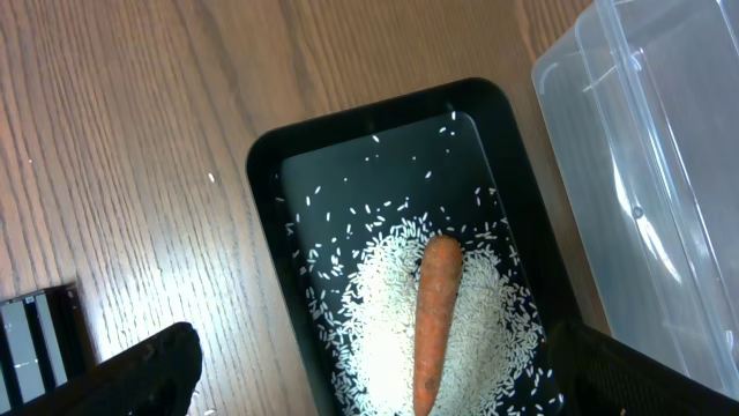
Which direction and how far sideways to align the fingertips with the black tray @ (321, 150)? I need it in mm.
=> 37 mm to the left.
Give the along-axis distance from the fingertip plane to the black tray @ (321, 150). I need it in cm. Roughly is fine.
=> 20 cm.
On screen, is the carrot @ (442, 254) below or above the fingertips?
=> Above.
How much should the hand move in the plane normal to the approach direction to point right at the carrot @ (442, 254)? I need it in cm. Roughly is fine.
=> 5 cm to the right / 7 cm down.
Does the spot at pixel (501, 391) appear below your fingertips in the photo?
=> Yes.
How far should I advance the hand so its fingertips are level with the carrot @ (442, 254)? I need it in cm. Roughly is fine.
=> 15 cm.
